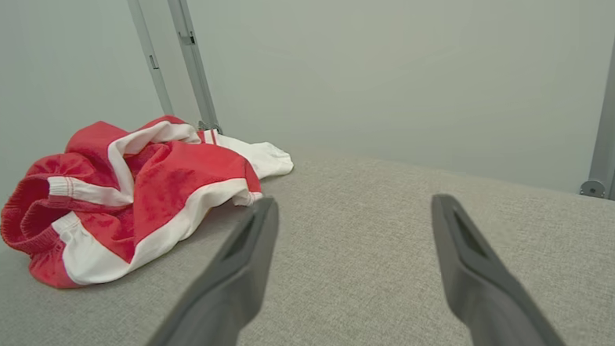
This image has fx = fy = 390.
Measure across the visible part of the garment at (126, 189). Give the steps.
True size: about 25.6 cm
Opposite edges: (19, 250), (222, 135)
Size in pixels = sqrt((222 - 19)^2 + (250 - 135)^2) = 233 px
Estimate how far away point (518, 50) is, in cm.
63.1
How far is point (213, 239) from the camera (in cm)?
36.5
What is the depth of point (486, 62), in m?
0.667
